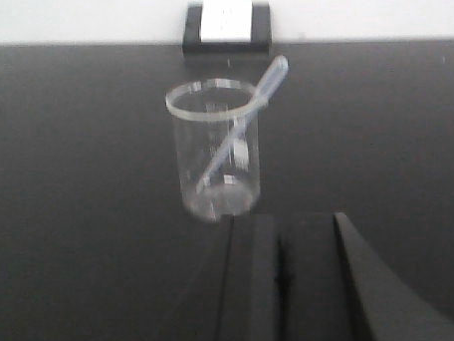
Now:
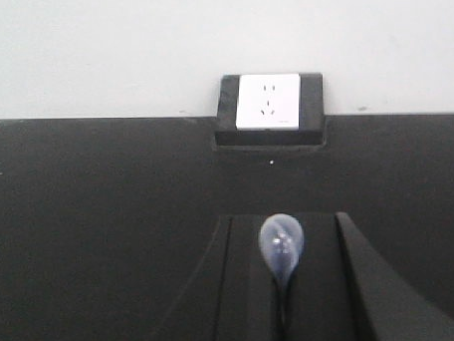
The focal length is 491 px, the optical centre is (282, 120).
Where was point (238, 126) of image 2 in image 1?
[202, 38]
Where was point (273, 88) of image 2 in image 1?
[230, 11]
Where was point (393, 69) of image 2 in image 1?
[325, 0]
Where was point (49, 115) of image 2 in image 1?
[39, 39]
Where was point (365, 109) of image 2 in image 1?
[304, 34]
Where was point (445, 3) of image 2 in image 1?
out of view
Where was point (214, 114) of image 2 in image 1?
[181, 39]
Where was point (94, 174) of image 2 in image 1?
[83, 70]
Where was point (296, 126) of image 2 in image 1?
[248, 38]
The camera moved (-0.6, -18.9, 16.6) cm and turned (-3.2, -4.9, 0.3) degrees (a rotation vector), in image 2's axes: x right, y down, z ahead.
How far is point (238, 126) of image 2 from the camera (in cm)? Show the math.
Match in image 1: (202, 38)
Lens distortion: small
Without the rotation = (202, 38) rotated by (3.2, 4.9, -0.3) degrees = (243, 11)
Parallax in y = 11 - 126 = -115 px
Pixels from centre = 11 - 120 = -109 px
Depth = (focal length · move down - pixels from centre · move ahead) / parallax = (491 · (-18.9) - (-109) · 16.6) / (-115) = (-9279.9 - (-1809.4)) / (-115) = -7470.5 / (-115) = 65.0 cm
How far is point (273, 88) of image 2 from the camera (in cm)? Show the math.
Match in image 1: (230, 11)
Lens distortion: small
Without the rotation = (230, 11) rotated by (3.2, 4.9, -0.3) degrees = (271, -17)
Parallax in y = -17 - 88 = -105 px
Pixels from centre = -17 - 120 = -137 px
Depth = (focal length · move down - pixels from centre · move ahead) / parallax = (491 · (-18.9) - (-137) · 16.6) / (-105) = (-9279.9 - (-2274.2)) / (-105) = -7005.7 / (-105) = 66.7 cm
